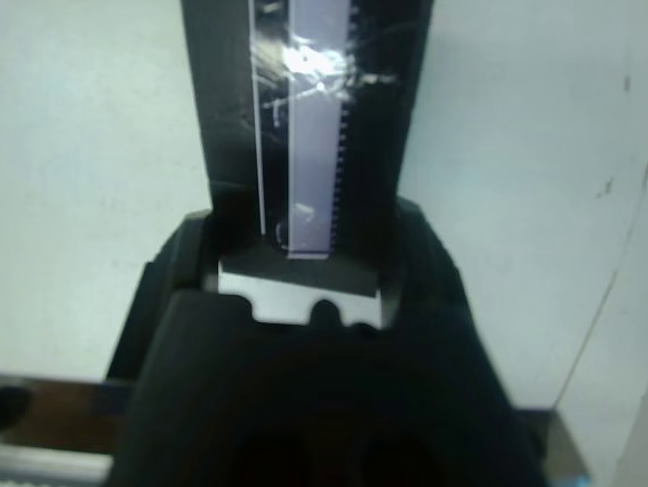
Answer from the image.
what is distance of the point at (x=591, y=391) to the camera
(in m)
Roughly 0.213 m.
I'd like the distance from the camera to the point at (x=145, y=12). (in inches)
Roughly 5.4 in.
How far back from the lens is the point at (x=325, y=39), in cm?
Roughly 7.1 cm.
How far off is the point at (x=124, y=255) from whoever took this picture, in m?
Roughly 0.161 m.
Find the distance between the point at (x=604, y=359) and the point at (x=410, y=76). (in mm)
Roughly 223 mm.
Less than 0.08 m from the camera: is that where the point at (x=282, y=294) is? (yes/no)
No.
